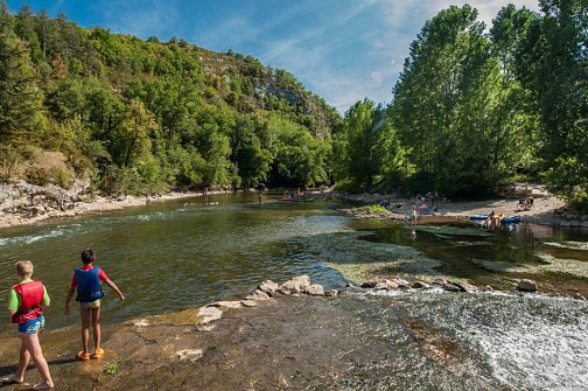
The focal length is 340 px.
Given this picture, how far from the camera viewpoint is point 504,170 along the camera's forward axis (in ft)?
141

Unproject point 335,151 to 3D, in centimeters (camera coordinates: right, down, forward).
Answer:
(869, -998, 8010)

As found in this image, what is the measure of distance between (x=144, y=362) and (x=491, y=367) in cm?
723

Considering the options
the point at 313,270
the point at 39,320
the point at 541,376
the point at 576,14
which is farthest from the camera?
the point at 576,14

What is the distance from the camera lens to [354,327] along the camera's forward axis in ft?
30.7

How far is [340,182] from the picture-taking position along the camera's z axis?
77.5 metres

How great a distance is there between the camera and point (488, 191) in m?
43.7

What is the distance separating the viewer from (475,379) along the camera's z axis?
698cm

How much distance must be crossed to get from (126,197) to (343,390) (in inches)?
2124

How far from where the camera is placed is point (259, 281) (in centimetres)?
1423

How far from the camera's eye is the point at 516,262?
17.4 meters

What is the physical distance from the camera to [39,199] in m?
31.9

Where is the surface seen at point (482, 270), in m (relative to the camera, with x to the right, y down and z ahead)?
(8.04, 3.29, 16.06)

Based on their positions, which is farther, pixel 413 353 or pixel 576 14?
pixel 576 14

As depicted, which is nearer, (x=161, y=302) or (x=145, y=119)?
(x=161, y=302)

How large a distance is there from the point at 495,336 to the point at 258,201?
5199 cm

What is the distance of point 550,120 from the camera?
91.7ft

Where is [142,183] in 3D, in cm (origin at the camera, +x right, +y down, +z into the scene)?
(-2826, -213, 6033)

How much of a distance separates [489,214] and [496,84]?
70.3 ft

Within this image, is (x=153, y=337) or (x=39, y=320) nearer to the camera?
(x=39, y=320)

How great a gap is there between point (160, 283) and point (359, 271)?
28.8 ft

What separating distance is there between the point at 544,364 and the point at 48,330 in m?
12.1

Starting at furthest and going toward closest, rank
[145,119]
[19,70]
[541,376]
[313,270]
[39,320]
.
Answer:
[145,119]
[19,70]
[313,270]
[541,376]
[39,320]
